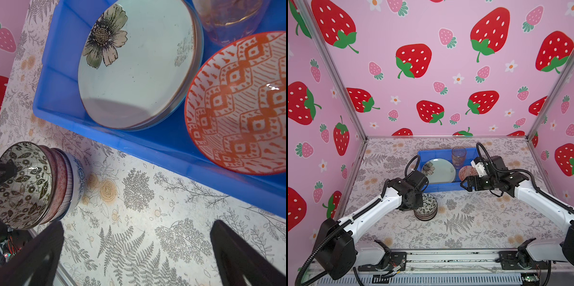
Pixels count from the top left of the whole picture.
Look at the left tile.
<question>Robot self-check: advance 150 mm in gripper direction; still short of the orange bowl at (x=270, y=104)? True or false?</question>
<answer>false</answer>
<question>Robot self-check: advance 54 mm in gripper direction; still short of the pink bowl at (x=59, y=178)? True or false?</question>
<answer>true</answer>
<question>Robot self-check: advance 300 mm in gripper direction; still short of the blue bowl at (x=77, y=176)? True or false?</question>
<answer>false</answer>
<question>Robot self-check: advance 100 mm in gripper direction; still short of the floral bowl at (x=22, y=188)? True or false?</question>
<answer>true</answer>
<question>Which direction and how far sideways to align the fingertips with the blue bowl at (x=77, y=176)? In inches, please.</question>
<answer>left by 3.7 in</answer>
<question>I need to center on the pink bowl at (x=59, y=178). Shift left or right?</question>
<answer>left</answer>
